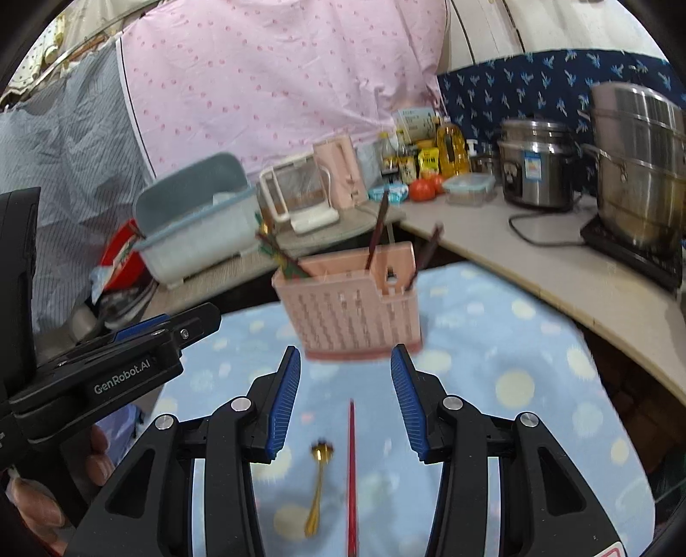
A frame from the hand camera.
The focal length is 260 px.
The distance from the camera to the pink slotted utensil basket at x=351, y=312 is 34.1cm.
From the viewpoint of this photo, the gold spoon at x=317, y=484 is 23.3cm away.
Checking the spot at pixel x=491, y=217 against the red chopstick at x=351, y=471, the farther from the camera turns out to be the spot at pixel x=491, y=217.
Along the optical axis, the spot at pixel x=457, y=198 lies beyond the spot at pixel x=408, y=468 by 49.1cm.
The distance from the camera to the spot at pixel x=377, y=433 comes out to 27.7cm.
